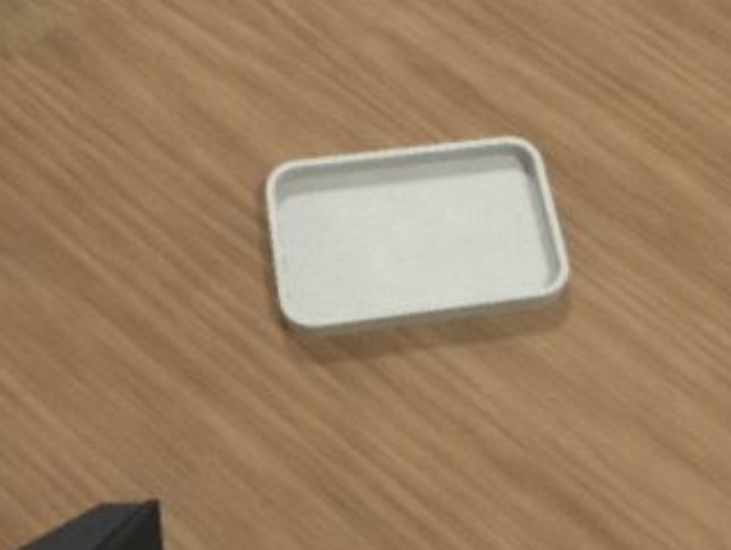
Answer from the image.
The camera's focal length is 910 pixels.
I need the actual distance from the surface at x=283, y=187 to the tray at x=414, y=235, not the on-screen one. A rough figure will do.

7 cm.

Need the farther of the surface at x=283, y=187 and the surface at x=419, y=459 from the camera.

The surface at x=283, y=187.

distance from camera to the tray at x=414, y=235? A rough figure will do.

46 cm.

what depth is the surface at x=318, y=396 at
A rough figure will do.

42 cm.

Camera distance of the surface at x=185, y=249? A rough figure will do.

46 cm.

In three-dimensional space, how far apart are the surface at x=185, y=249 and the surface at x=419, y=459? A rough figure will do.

16 cm.

